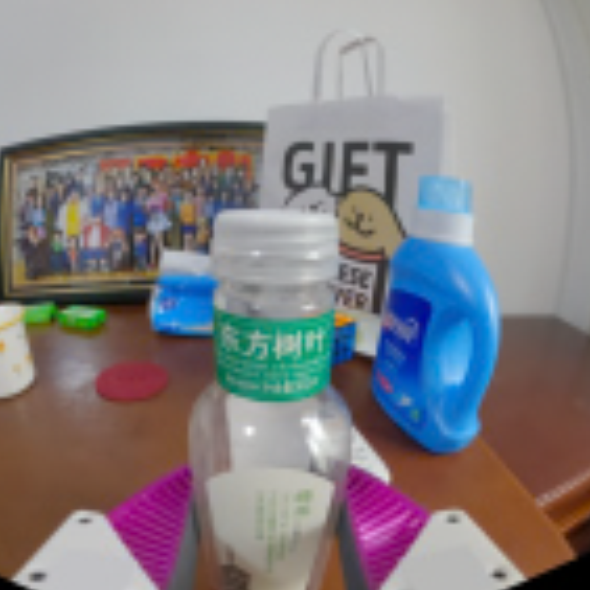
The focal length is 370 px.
**What's the z-distance of the point at column 23, row 550 from the camera?
a. 23 in b. 6 in c. 45 in d. 11 in**
b

**Looking at this photo, what's the depth of the point at column 77, row 253?
a. 24 in b. 13 in**
a

**I need to know which of the point at column 445, row 420 and the point at column 6, row 219 is farther from the camera.
a. the point at column 6, row 219 b. the point at column 445, row 420**
a

